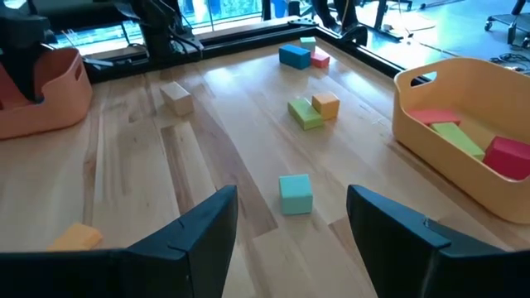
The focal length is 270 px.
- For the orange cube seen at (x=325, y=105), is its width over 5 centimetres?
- No.
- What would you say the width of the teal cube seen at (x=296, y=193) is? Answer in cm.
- 3.0 centimetres.
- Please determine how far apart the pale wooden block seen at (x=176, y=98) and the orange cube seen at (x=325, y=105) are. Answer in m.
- 0.222 metres.
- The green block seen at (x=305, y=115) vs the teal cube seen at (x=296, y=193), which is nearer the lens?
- The teal cube.
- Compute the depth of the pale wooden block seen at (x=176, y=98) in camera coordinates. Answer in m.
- 0.408 metres.
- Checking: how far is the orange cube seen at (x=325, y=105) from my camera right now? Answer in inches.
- 14.9 inches.
